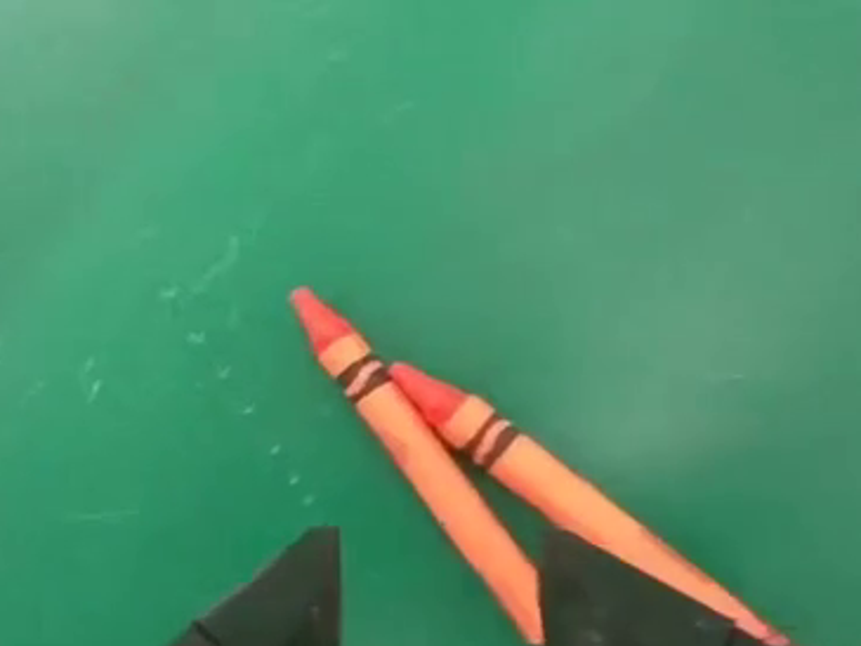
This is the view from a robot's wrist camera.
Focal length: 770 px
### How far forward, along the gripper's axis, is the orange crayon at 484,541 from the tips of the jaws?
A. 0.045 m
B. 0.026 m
B. 0.026 m

